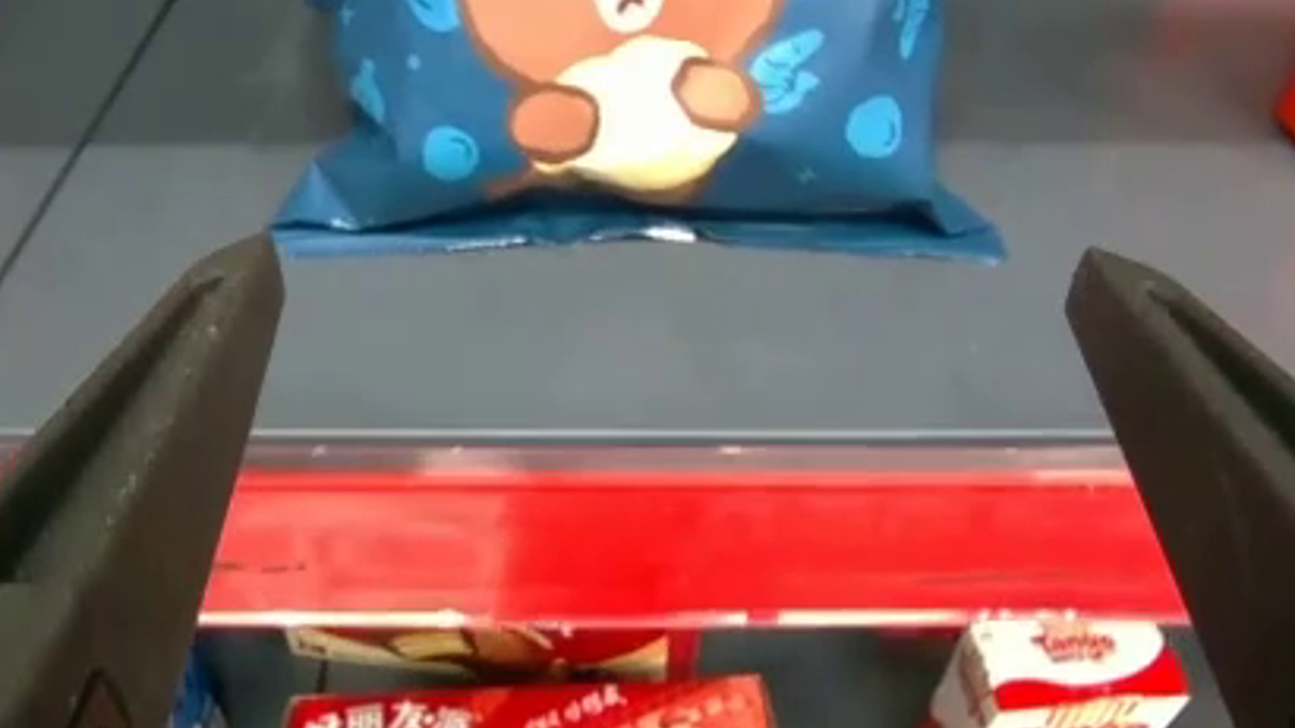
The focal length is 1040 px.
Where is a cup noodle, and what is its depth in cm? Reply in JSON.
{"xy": [1060, 698], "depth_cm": 51.3}
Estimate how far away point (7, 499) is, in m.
0.082
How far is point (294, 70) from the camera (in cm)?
37.8
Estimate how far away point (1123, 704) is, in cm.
51.5
